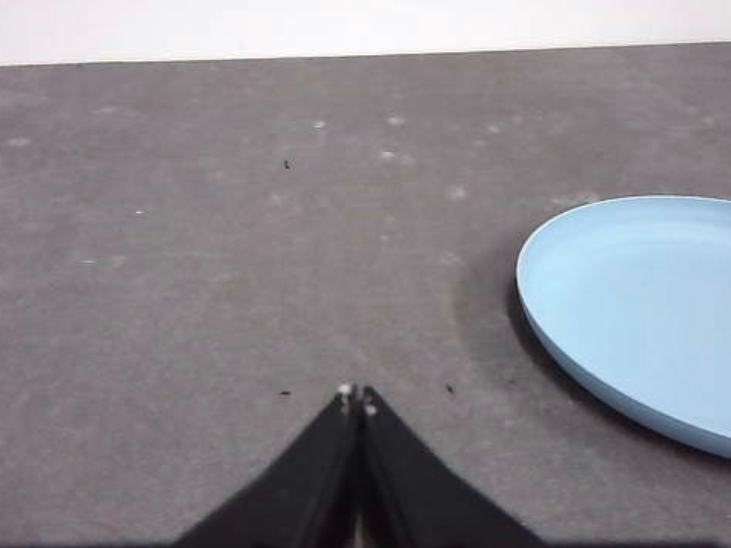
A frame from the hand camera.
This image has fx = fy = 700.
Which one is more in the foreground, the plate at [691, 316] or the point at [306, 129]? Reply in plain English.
It's the plate at [691, 316].
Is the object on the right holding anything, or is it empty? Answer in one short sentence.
The part of it that's in view is empty.
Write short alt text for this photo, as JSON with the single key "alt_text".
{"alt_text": "A light blue plate, partly out of frame, on a worn grey-brown surface with dark gripper fingers at the bottom"}
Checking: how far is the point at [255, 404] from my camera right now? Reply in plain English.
That's 29.8 cm.
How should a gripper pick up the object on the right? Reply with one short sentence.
Pinch its raised rim at the near left edge and lift it gently.
